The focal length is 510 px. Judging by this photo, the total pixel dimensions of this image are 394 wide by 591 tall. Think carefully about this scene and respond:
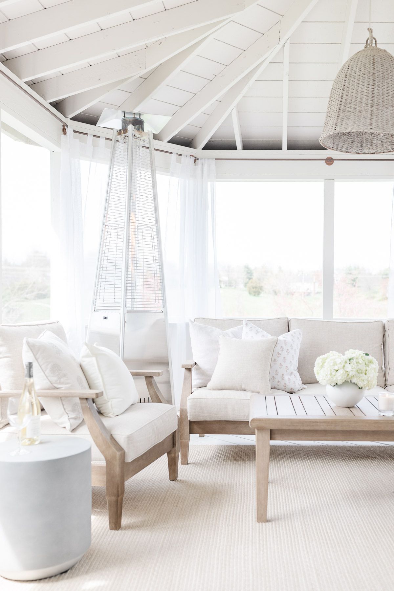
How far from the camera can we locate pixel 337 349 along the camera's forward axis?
3865 mm

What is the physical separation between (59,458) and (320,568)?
1124 mm

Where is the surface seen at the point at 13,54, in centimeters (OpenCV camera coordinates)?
(-120, -158, 333)

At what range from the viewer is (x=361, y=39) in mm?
3930

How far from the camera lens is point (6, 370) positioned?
2.56m

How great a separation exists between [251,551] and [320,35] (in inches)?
141

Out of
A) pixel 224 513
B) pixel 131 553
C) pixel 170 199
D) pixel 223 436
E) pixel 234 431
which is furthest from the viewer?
pixel 170 199

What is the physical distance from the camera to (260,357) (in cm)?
348

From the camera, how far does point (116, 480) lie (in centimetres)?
231

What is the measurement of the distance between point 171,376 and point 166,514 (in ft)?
5.40

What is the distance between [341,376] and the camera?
2.61 meters

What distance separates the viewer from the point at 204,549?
219cm

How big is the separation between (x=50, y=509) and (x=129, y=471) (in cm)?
56

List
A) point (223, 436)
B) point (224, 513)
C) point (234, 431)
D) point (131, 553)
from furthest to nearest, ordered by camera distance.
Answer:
1. point (223, 436)
2. point (234, 431)
3. point (224, 513)
4. point (131, 553)

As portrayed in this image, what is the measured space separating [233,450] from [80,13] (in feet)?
9.79

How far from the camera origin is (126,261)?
13.2 feet

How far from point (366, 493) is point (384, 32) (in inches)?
130

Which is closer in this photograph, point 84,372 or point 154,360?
point 84,372

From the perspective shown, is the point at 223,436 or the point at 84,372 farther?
the point at 223,436

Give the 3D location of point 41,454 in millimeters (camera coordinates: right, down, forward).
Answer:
(-604, 618, 1973)

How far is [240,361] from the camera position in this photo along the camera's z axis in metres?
3.47

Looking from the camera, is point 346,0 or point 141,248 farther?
point 141,248

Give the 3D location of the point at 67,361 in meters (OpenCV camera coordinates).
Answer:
(-0.66, 0.34, 2.58)
